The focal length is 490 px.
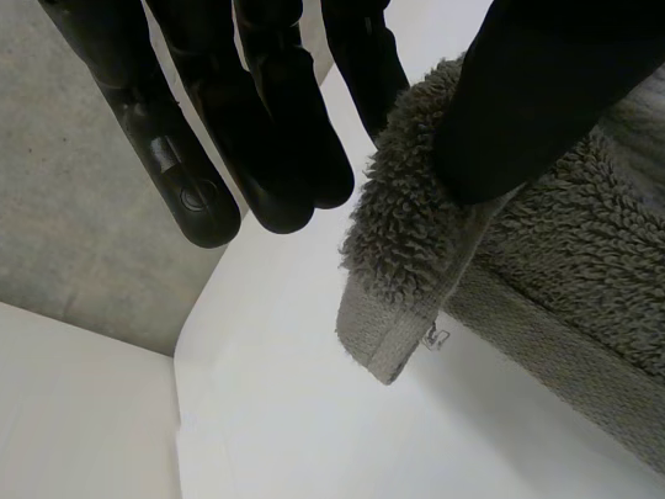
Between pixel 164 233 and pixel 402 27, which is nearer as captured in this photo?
pixel 402 27

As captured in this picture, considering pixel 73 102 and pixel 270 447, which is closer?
pixel 270 447

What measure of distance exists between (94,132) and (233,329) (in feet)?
0.89

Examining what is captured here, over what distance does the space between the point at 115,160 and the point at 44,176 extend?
0.245ft

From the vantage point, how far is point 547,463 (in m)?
0.18

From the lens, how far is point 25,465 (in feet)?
1.22

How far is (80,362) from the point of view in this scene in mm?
525

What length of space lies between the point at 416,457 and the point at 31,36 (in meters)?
0.53

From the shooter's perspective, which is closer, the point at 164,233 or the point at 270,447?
the point at 270,447

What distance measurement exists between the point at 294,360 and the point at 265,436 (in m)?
0.06

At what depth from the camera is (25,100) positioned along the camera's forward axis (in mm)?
501

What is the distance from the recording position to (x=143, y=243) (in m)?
0.59

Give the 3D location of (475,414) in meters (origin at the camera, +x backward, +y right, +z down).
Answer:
(-0.219, 0.065, 0.075)

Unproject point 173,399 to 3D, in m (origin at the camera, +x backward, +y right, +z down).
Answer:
(-0.546, -0.179, 0.168)

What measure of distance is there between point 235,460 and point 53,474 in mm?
141

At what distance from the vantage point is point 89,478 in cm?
39.2

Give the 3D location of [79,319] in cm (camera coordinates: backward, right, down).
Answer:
(-59.7, -31.1, 8.6)

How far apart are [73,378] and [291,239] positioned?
26.6 centimetres

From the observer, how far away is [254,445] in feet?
1.20

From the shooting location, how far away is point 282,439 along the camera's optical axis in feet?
1.11

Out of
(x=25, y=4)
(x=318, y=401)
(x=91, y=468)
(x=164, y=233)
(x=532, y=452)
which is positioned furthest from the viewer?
(x=164, y=233)

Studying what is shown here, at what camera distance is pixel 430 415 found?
24.0cm

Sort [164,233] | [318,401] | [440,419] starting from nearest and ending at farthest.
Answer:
[440,419] < [318,401] < [164,233]
